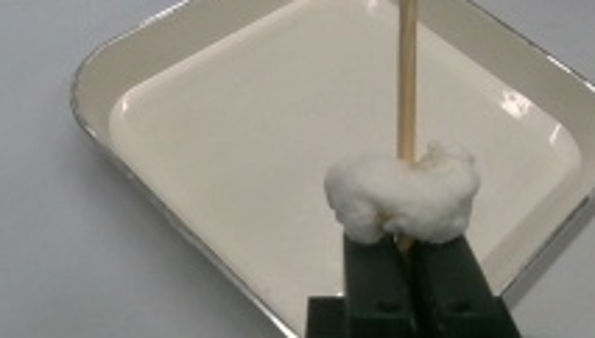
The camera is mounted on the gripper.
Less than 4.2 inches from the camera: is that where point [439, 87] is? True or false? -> false
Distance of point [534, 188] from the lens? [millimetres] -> 212
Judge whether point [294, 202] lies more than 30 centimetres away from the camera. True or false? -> false
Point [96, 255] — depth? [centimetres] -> 18.5
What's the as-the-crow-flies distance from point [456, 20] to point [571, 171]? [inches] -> 3.0
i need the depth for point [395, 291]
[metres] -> 0.076
